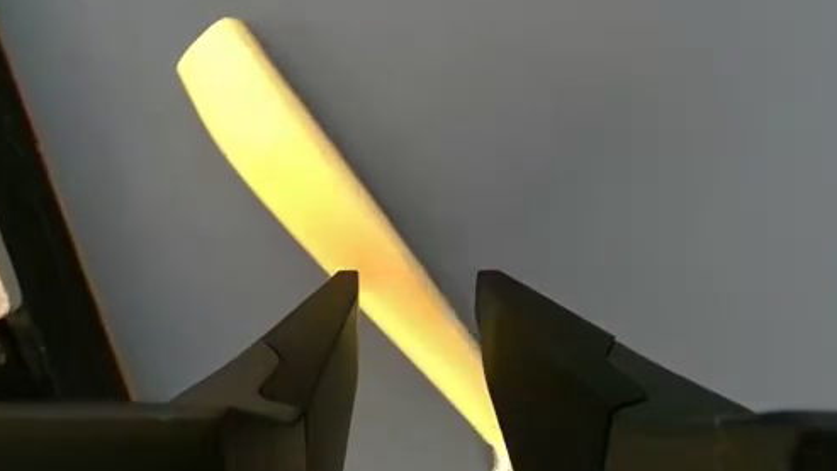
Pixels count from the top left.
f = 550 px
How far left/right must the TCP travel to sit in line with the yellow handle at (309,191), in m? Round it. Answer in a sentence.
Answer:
The TCP must translate sideways to align with the yellow handle at (309,191), by 0.02 m to the left.
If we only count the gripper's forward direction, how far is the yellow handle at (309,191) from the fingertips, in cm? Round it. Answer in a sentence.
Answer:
The forward offset of the yellow handle at (309,191) from the gripper's fingertips along the gripper's axis is 2 cm.
